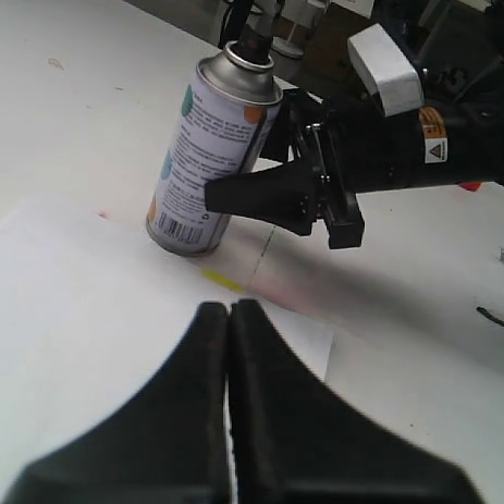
**Question:** How far must you still advance to be level with the can at pixel (206, 157), in cm? Format: JSON
**Answer:** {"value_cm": 21.8}

**Question:** How far do the fingertips need to slide left or right to match up with the can at pixel (206, 157), in cm? Format: JSON Count right as positive.
**Answer:** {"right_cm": -1.3}

